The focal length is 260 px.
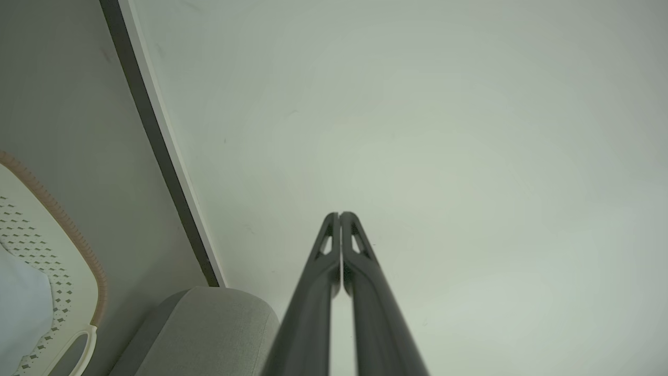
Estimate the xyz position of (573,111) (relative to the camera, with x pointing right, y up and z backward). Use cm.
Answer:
(55.0, 17.7, -57.2)

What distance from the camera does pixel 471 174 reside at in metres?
0.67

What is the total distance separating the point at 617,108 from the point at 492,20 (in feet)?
1.23

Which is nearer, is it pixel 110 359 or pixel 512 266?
pixel 110 359

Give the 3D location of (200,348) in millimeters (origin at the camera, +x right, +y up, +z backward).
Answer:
(-287, -345, -527)

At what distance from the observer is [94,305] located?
0.37 m

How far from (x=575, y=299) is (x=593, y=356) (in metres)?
0.51

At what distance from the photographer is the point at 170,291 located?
0.72 meters

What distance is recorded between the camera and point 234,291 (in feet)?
2.26

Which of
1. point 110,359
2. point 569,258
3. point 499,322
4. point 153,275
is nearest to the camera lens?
point 110,359

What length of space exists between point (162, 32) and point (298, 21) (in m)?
0.29

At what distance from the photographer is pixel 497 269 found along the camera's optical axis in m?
0.82

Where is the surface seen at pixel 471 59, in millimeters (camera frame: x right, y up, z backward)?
(287, 268, -538)

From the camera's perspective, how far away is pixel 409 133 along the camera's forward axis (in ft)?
2.03

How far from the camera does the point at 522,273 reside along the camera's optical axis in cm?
82.6

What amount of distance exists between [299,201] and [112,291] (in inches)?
18.55

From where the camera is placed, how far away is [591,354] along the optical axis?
1065mm

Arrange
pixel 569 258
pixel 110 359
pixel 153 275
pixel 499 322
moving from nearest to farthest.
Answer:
pixel 110 359, pixel 153 275, pixel 569 258, pixel 499 322

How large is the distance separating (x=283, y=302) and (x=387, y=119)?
2.485 feet

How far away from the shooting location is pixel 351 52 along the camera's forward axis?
54.0 centimetres

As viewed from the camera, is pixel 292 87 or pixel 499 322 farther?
pixel 499 322

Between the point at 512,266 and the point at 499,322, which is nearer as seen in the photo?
the point at 512,266

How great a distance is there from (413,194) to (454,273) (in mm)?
355
